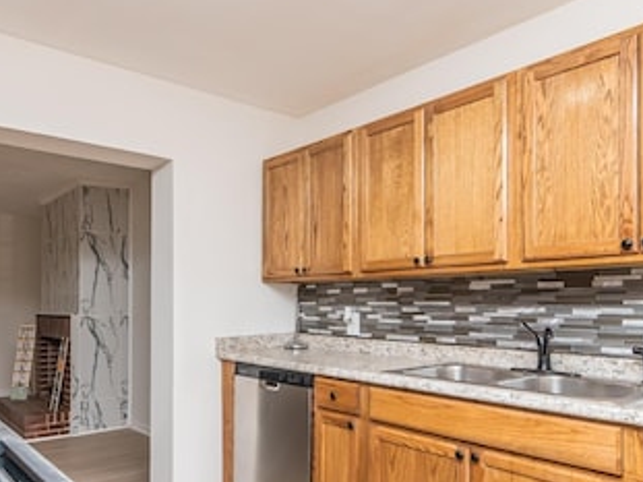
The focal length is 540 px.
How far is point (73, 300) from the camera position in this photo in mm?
4594

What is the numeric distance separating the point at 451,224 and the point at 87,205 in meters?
3.47

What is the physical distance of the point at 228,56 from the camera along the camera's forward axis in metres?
2.78

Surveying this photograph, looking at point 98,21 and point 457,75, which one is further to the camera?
point 457,75

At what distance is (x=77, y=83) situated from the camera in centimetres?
260

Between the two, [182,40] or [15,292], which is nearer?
[182,40]

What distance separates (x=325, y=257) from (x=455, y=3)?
126cm

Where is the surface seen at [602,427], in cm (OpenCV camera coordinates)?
(79, 55, 165)

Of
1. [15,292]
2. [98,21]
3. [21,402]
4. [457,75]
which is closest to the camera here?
[98,21]

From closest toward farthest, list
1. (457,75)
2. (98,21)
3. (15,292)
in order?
(98,21), (457,75), (15,292)

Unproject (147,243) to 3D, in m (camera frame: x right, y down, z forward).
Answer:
(-1.54, 0.02, 4.56)

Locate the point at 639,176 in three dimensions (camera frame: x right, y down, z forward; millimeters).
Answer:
(990, -182, 1995)

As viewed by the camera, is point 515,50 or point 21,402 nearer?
point 515,50

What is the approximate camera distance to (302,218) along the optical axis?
3.11 meters

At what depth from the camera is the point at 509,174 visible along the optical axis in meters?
2.30

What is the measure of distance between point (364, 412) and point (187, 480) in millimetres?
1207

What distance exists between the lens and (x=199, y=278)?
3.00 meters

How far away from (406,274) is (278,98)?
141cm

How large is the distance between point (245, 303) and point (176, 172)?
87cm

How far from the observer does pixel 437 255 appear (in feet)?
8.10

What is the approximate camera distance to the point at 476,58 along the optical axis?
2.83 meters

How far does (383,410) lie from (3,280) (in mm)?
5446

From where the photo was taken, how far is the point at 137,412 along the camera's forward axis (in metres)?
4.58
